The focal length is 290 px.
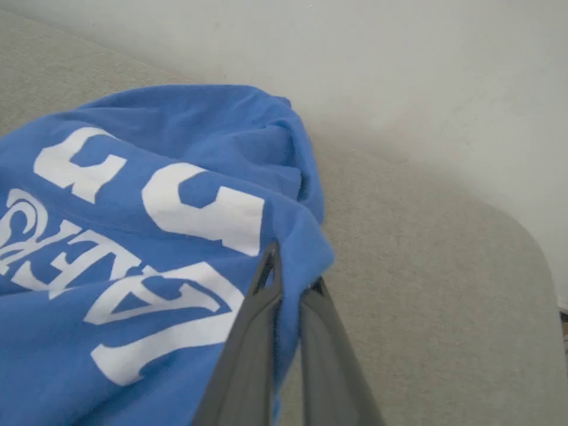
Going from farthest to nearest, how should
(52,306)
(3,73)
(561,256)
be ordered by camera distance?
(561,256) > (3,73) > (52,306)

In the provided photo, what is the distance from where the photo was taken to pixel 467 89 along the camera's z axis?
30.0cm

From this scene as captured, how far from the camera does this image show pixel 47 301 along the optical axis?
0.124 metres

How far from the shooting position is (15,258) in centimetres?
14.2

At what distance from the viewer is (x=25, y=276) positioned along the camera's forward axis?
13.8cm

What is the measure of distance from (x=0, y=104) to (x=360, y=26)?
1.012ft

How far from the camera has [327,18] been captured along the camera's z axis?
283 millimetres

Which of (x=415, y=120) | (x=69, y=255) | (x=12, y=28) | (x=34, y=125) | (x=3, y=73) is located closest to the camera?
(x=69, y=255)

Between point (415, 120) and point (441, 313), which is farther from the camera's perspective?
point (415, 120)

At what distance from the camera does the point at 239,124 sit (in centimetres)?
24.6

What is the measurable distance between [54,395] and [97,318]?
0.107 ft

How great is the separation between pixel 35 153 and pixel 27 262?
0.063 meters

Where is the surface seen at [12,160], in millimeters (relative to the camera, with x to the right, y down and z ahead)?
(-150, -29, 157)

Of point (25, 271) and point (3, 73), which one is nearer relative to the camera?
point (25, 271)

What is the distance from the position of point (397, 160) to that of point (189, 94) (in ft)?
1.003

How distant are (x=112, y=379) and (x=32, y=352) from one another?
1.43 inches

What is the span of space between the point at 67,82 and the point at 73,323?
205 mm

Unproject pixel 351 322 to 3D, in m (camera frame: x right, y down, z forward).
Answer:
(0.048, 0.078, 0.208)

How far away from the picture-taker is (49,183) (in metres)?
0.154

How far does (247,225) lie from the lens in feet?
0.476

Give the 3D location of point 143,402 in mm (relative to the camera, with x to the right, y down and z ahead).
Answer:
(-60, 81, 123)

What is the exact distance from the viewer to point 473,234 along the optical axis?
0.291 metres
